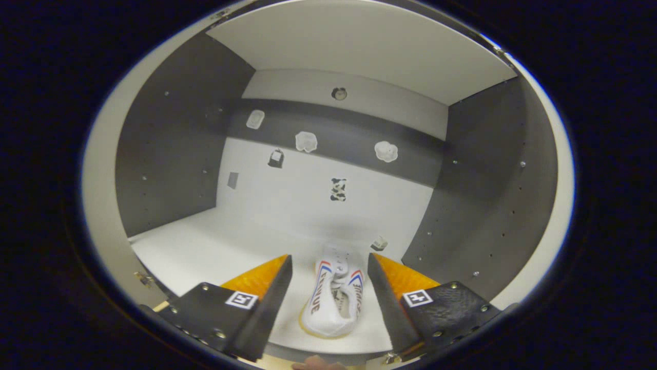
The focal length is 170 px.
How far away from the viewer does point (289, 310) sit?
0.146 metres

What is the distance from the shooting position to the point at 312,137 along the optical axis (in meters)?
0.315

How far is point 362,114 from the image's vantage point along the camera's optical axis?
299 mm

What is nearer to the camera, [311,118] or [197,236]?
[197,236]

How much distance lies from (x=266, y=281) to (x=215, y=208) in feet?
1.222

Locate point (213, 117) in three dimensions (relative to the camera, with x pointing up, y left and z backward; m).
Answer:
(0.171, 0.246, -0.255)

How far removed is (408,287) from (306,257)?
0.240 metres

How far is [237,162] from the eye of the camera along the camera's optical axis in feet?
1.105

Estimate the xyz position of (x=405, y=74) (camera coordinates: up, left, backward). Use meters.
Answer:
(0.263, -0.155, -0.230)

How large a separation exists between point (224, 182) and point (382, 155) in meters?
0.372

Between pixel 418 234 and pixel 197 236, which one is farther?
pixel 418 234

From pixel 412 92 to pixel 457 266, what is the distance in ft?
1.292

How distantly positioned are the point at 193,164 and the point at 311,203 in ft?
0.892

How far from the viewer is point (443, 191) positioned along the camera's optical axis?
0.261 meters

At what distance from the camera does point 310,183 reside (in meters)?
0.330

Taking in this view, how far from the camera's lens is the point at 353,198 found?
32.6 centimetres

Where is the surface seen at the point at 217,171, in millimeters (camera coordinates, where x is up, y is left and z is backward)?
(48, 279, -340)

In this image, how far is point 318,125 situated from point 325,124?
0.014 metres

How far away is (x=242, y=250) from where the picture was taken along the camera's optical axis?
24.5 cm

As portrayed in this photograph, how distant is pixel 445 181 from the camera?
261 mm
